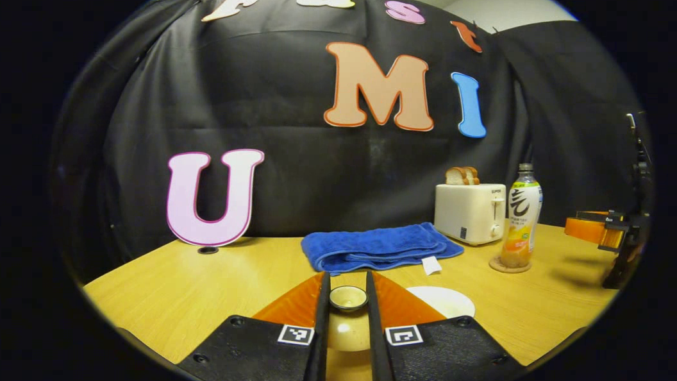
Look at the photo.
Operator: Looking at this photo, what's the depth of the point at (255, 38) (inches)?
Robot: It's roughly 17.6in from the lens.
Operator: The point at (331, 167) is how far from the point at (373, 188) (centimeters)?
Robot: Looks like 14.7cm.
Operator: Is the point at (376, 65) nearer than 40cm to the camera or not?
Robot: nope
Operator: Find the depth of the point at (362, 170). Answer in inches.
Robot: I'd say 23.2in.
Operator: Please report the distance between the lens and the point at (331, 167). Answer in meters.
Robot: 0.575m or so.
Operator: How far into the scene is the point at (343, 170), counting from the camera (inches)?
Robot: It's 22.9in away.
